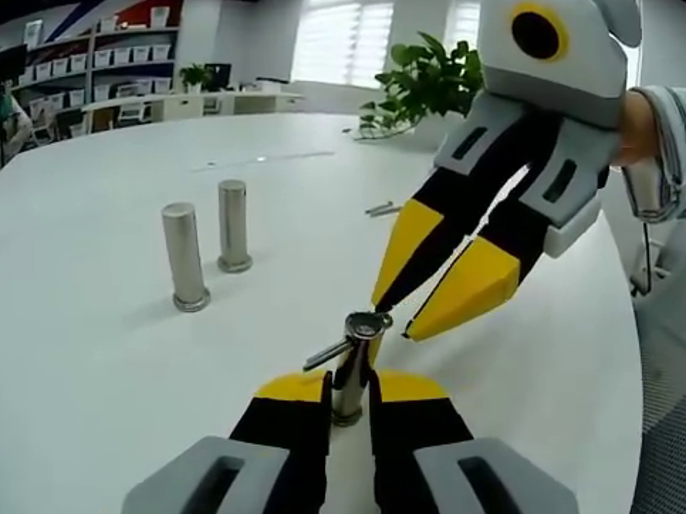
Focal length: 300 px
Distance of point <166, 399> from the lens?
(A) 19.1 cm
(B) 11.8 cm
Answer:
B
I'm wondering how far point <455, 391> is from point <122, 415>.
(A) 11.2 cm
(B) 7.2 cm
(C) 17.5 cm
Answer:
C
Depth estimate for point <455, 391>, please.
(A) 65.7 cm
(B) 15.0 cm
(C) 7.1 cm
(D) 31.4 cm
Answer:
B
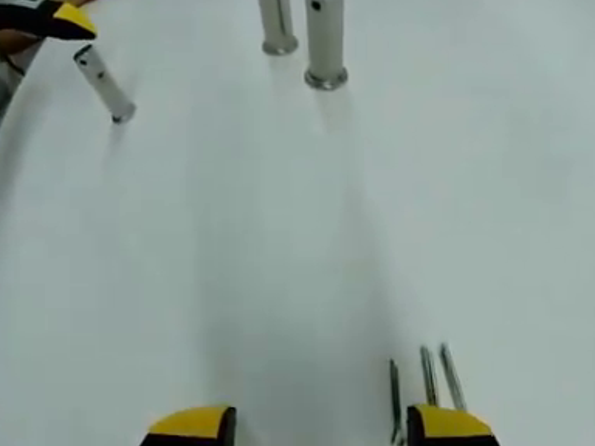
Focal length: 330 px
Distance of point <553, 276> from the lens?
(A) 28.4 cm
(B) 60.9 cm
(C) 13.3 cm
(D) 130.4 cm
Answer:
C
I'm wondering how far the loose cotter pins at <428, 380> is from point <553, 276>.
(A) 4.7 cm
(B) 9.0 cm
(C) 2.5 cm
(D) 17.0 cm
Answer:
B
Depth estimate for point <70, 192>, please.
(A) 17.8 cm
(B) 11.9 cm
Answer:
A
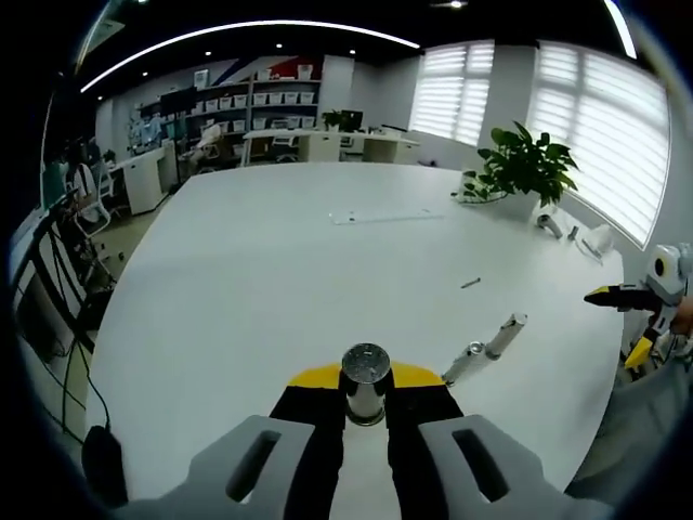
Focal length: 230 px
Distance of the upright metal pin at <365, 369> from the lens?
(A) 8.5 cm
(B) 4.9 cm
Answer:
A
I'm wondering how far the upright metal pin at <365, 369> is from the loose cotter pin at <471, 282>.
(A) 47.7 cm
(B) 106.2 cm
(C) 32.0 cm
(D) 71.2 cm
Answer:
C
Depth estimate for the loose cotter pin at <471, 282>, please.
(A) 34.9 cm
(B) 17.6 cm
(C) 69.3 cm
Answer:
A
